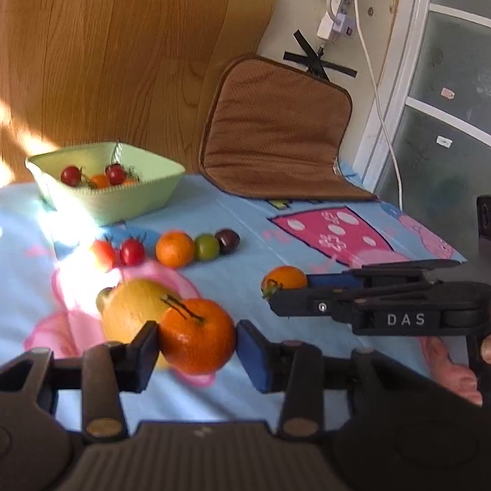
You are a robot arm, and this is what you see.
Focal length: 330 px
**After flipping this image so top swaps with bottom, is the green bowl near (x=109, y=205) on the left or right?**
left

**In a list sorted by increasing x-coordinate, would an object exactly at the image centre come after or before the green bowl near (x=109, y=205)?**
after

